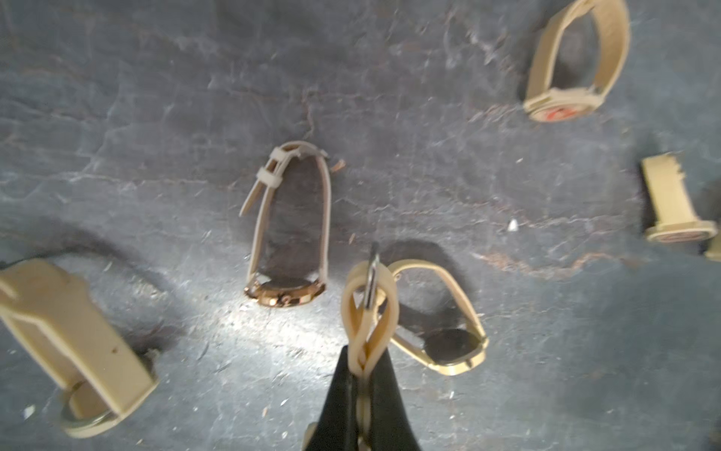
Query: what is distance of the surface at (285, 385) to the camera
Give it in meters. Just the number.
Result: 0.154
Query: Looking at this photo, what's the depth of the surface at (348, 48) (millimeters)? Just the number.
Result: 129
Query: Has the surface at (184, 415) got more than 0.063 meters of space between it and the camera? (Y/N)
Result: Y
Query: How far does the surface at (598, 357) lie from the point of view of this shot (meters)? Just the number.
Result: 0.227
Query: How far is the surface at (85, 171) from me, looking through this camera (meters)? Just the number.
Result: 0.112
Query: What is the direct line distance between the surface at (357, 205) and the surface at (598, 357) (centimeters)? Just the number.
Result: 26.3
